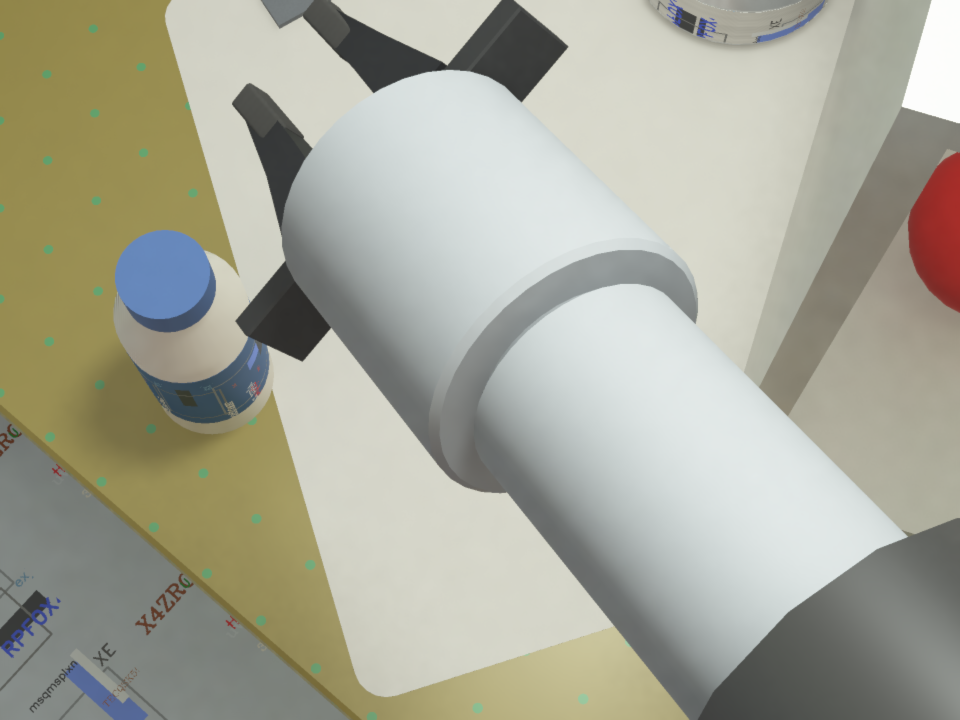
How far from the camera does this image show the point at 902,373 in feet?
2.095

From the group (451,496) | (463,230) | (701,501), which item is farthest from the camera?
(451,496)

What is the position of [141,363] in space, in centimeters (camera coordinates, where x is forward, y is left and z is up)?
(57.4, 11.2, -0.1)

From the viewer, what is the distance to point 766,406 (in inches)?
11.24

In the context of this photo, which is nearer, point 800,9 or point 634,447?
point 634,447

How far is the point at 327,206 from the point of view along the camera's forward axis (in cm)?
32.6

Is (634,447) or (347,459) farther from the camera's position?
(347,459)

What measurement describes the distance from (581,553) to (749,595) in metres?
0.035

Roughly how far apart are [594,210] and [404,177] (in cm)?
3.6

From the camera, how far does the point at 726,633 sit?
0.846 feet

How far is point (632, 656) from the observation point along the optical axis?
24.40 inches

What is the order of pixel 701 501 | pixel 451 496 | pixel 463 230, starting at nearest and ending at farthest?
1. pixel 701 501
2. pixel 463 230
3. pixel 451 496

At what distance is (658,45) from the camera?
693 mm

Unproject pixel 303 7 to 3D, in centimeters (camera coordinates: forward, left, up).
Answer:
(69.6, 7.1, 14.1)

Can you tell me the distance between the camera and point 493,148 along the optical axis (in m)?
0.318

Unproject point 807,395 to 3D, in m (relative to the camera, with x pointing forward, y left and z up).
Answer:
(0.636, -0.120, -0.013)

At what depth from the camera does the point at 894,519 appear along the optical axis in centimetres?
62.2

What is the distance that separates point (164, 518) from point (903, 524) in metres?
0.267

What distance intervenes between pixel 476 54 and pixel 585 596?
321 mm

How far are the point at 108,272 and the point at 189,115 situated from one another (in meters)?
0.071

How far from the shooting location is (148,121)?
0.685 m

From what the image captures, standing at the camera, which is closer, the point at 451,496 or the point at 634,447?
the point at 634,447

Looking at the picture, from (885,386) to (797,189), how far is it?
0.289ft
